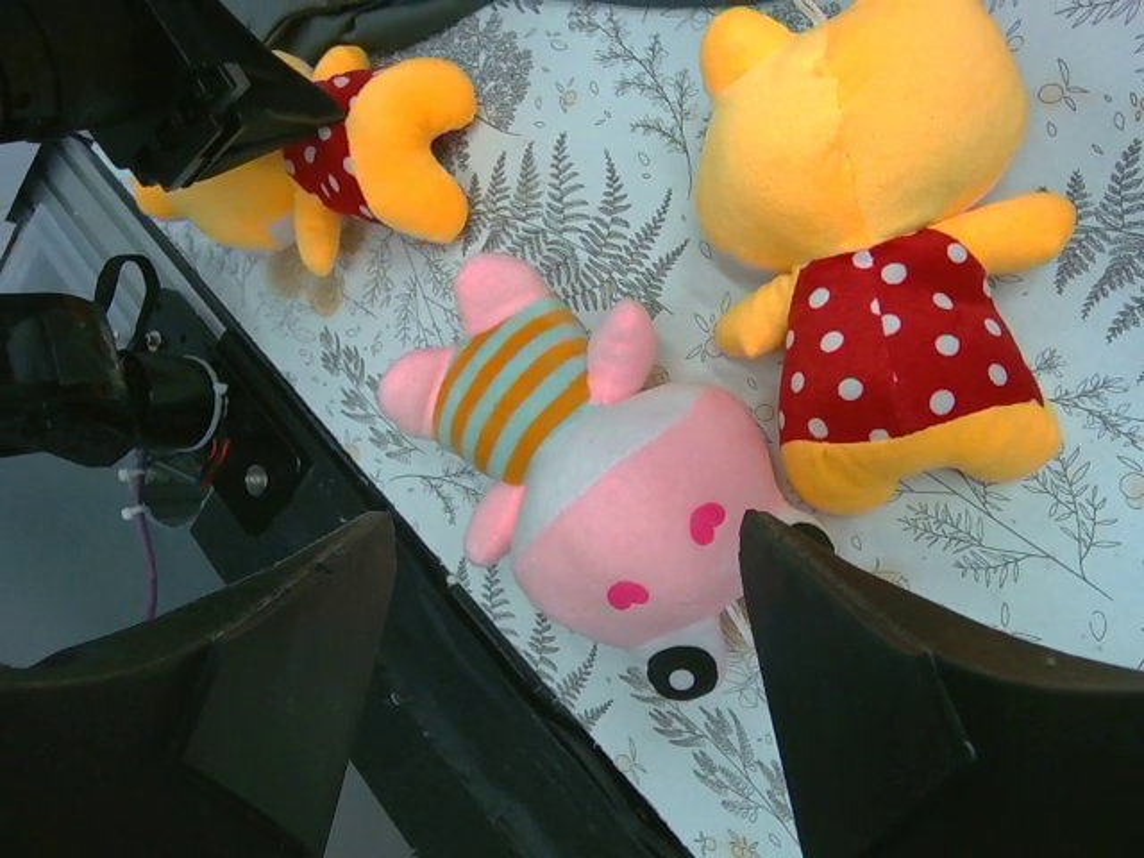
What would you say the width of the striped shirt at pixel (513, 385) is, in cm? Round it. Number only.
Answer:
8
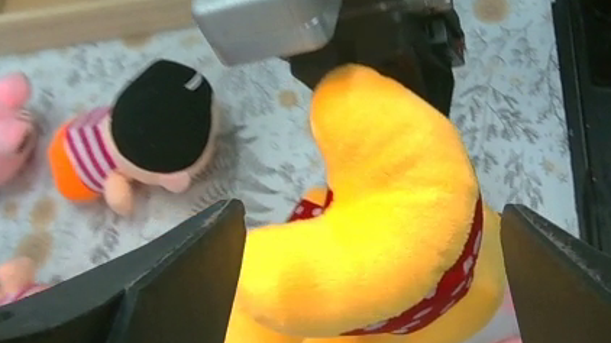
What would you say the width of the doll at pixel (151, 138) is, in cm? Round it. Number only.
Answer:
9
